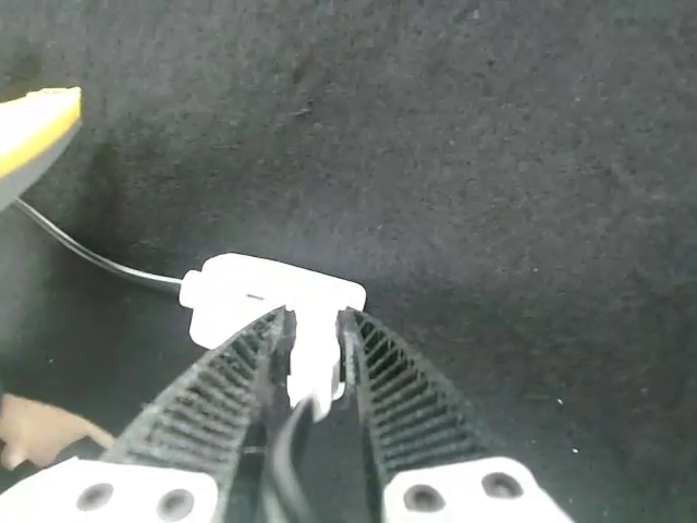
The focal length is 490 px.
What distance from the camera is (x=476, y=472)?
0.077 metres

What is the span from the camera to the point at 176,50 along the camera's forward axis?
0.157 metres

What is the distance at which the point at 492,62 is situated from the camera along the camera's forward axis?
14.4 centimetres

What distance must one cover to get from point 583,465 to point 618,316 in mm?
48

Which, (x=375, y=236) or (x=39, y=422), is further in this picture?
(x=39, y=422)

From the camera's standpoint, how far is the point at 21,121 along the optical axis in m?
0.132

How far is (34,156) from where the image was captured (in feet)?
0.428

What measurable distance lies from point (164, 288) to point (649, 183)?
0.500ft

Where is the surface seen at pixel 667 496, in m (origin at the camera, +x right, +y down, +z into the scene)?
(0.099, 0.074, 0.150)

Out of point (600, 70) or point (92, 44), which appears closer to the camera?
point (600, 70)

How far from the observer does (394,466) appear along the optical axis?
0.265ft

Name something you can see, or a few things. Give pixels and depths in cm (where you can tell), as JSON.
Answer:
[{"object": "black table cloth", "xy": [522, 142], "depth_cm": 14.5}, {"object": "thin black cable", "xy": [86, 253]}, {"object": "white outlet socket", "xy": [271, 292], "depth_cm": 14.7}, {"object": "white plug", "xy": [314, 364], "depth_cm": 12.2}]

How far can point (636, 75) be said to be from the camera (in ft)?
0.454

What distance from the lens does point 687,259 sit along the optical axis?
14.2cm

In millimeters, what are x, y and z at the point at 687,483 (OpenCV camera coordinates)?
(105, 69, 149)

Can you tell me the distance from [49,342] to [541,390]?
167mm

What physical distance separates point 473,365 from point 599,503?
0.058 meters
